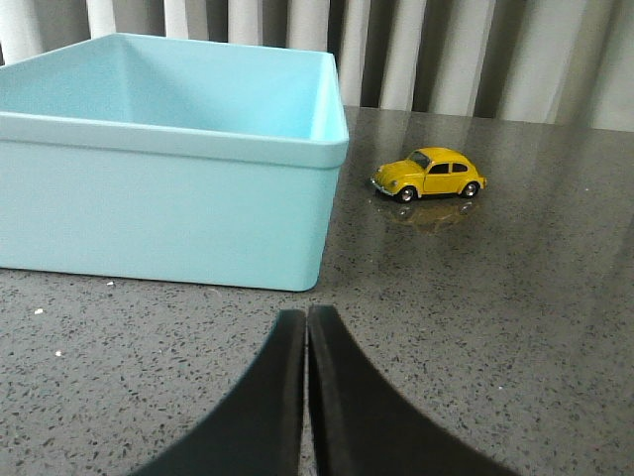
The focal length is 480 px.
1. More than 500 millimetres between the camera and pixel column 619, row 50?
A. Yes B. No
A. Yes
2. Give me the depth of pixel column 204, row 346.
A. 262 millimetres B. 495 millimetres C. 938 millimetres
A. 262 millimetres
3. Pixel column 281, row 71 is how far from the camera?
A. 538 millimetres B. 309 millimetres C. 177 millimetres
A. 538 millimetres
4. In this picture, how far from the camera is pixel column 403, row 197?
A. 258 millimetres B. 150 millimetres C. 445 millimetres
C. 445 millimetres
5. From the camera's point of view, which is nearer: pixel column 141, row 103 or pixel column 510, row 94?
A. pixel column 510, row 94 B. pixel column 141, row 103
B. pixel column 141, row 103
